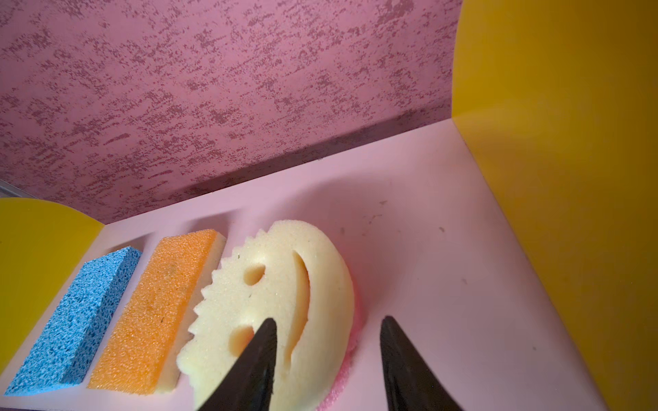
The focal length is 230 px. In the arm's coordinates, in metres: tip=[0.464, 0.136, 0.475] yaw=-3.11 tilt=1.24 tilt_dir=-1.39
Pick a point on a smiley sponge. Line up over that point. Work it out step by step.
Smiley sponge: pixel (284, 278)
Going straight down, the gripper lands at: (338, 342)
Gap right in the image ~ -0.027 m
Gap up in the image ~ 0.031 m
Image right, in the arm's axes = (cos(yaw), sin(yaw)) = (cos(-3.11), sin(-3.11)) = (-1.000, -0.032)
Image up, in the arm's axes = (-sin(yaw), cos(yaw)) = (0.032, -1.000)
Move = gap right * image right + gap up * image up = -0.027 * (-1.000, -0.032) + 0.031 * (0.032, -1.000) = (0.028, -0.030) m
New position = tip + move = (0.464, 0.136) + (0.028, -0.030) = (0.492, 0.106) m
Length of the move = sqrt(0.028**2 + (-0.030)**2) = 0.041 m
Lined up to begin with (within 0.02 m)? 0.041 >= 0.02, so no
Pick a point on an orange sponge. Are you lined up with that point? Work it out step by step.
Orange sponge: pixel (135, 367)
Going straight down, the gripper lands at: (338, 342)
Gap right in the image ~ -0.155 m
Gap up in the image ~ 0.003 m
Image right, in the arm's axes = (cos(yaw), sin(yaw)) = (cos(-3.11), sin(-3.11)) = (-1.000, -0.032)
Image up, in the arm's axes = (-sin(yaw), cos(yaw)) = (0.032, -1.000)
Move = gap right * image right + gap up * image up = -0.155 * (-1.000, -0.032) + 0.003 * (0.032, -1.000) = (0.155, 0.002) m
New position = tip + move = (0.464, 0.136) + (0.155, 0.002) = (0.619, 0.138) m
Length of the move = sqrt(0.155**2 + 0.002**2) = 0.155 m
Lined up (within 0.02 m)? 0.155 >= 0.02, so no
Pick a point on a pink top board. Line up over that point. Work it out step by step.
Pink top board: pixel (398, 199)
Going straight down, the gripper lands at: (338, 342)
Gap right in the image ~ 0.044 m
Gap up in the image ~ 0.097 m
Image right, in the arm's axes = (cos(yaw), sin(yaw)) = (cos(-3.11), sin(-3.11)) = (-1.000, -0.032)
Image up, in the arm's axes = (-sin(yaw), cos(yaw)) = (0.032, -1.000)
Move = gap right * image right + gap up * image up = 0.044 * (-1.000, -0.032) + 0.097 * (0.032, -1.000) = (-0.041, -0.098) m
New position = tip + move = (0.464, 0.136) + (-0.041, -0.098) = (0.423, 0.038) m
Length of the move = sqrt((-0.041)**2 + (-0.098)**2) = 0.106 m
Lined up to begin with (within 0.02 m)? 0.106 >= 0.02, so no
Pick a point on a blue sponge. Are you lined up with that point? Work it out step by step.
Blue sponge: pixel (58, 361)
Going straight down, the gripper lands at: (338, 342)
Gap right in the image ~ -0.262 m
Gap up in the image ~ 0.014 m (measured parallel to the ground, though from here the point appears below the landing spot)
Image right, in the arm's axes = (cos(yaw), sin(yaw)) = (cos(-3.11), sin(-3.11)) = (-1.000, -0.032)
Image up, in the arm's axes = (-sin(yaw), cos(yaw)) = (0.032, -1.000)
Move = gap right * image right + gap up * image up = -0.262 * (-1.000, -0.032) + 0.014 * (0.032, -1.000) = (0.262, -0.006) m
New position = tip + move = (0.464, 0.136) + (0.262, -0.006) = (0.726, 0.130) m
Length of the move = sqrt(0.262**2 + (-0.006)**2) = 0.262 m
Lined up (within 0.02 m)? 0.262 >= 0.02, so no
